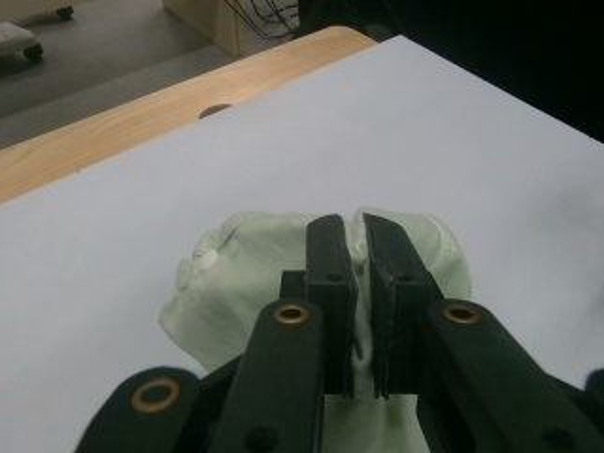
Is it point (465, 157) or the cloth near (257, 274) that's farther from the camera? point (465, 157)
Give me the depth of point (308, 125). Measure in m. 0.389
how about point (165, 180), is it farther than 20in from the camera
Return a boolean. False
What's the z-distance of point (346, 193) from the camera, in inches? 13.2
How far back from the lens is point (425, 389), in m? 0.074
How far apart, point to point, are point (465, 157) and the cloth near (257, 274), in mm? 310
